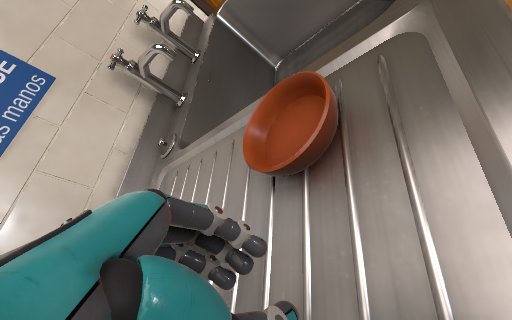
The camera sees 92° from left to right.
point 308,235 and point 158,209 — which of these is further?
point 308,235

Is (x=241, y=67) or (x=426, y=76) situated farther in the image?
(x=241, y=67)

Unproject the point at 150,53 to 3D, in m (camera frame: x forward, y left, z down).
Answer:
(0.540, 0.230, -0.233)

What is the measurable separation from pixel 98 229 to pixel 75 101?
615mm

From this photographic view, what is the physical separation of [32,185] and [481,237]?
60.8 centimetres

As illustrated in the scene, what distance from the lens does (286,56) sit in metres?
0.94

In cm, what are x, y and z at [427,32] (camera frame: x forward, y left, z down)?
(21.2, -14.7, -10.9)

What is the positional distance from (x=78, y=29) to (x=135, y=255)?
74.1 centimetres

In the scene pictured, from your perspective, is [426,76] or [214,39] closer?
[426,76]

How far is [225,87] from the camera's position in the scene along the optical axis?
2.406 feet

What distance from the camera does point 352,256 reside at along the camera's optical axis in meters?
0.18

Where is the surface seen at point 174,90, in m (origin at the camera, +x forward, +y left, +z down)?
(0.644, 0.213, -0.181)

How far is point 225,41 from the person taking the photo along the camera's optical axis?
2.649ft

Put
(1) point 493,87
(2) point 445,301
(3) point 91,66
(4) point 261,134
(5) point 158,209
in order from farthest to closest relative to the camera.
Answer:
(3) point 91,66 → (4) point 261,134 → (1) point 493,87 → (2) point 445,301 → (5) point 158,209

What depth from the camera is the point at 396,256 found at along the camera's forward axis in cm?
16.2

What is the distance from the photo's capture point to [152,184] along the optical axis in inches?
22.39

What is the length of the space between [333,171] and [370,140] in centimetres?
4.1

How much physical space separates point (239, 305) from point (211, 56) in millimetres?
680

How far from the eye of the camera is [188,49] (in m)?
0.73

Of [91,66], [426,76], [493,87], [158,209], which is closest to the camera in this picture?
[158,209]

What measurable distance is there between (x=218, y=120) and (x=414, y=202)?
1.847 ft

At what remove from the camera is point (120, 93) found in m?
0.61

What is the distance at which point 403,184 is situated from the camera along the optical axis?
177 mm
